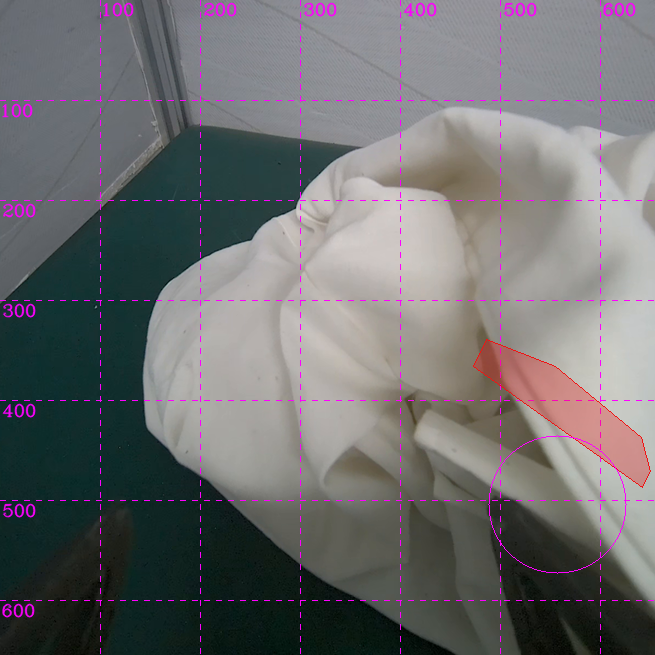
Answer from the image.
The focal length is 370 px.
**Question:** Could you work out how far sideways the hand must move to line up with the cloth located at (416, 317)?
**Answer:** right: 3.5 cm

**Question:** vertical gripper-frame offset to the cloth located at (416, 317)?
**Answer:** up: 3.5 cm

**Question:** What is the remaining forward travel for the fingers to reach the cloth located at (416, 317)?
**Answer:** about 4.6 cm

